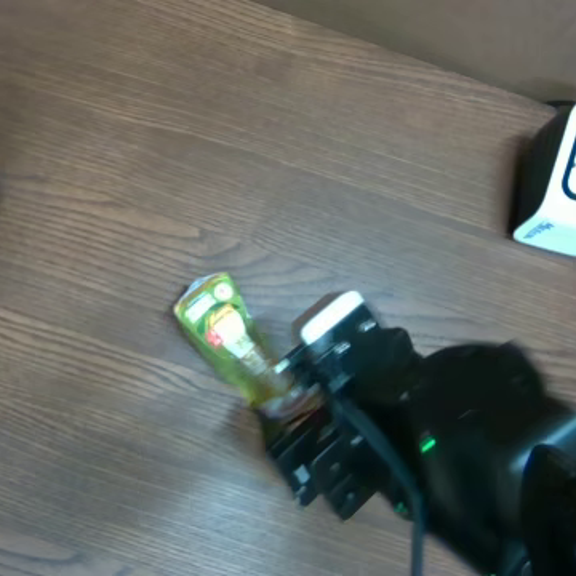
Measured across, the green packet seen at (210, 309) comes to 4 cm.
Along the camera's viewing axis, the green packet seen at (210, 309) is 40 cm out.
